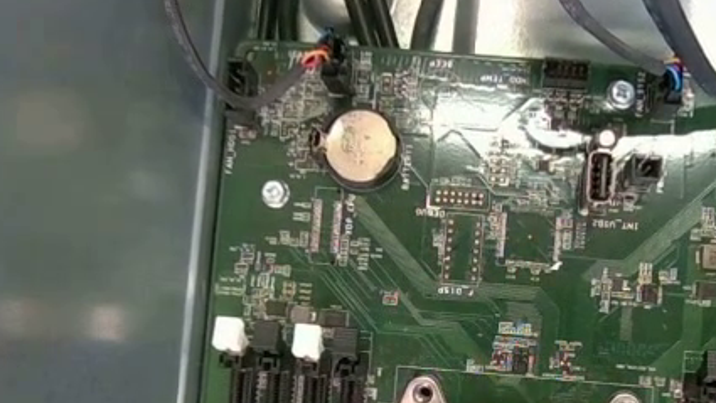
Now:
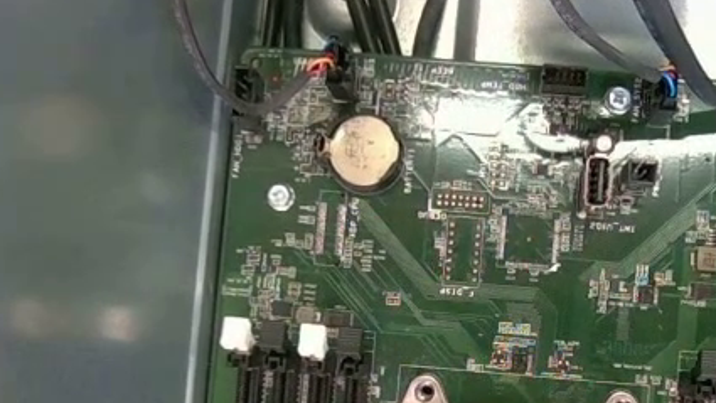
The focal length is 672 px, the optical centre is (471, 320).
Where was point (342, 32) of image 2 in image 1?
[339, 25]
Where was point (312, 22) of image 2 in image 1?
[307, 15]
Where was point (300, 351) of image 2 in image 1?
[295, 352]
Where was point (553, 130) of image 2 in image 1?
[554, 125]
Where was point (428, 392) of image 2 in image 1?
[426, 393]
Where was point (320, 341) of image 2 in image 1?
[315, 341]
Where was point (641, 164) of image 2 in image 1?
[644, 160]
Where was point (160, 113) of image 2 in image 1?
[150, 107]
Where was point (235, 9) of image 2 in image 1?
[228, 0]
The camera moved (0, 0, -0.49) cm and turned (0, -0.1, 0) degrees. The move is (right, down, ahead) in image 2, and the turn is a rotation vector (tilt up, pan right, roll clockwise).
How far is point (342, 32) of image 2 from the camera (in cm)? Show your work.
In image 1: (339, 25)
Lens distortion: small
With the camera's turn undone = (339, 25) rotated by (0, 0.1, 0) degrees = (340, 25)
Parallax in y = 25 - 32 = -7 px, too small to triangulate
Depth by eye ≈ 21.1 cm
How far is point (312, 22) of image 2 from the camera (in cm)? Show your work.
In image 1: (307, 15)
Lens distortion: small
With the camera's turn undone = (307, 15) rotated by (0, 0.1, 0) degrees = (308, 15)
Parallax in y = 15 - 22 = -7 px, too small to triangulate
Depth by eye ≈ 21.1 cm
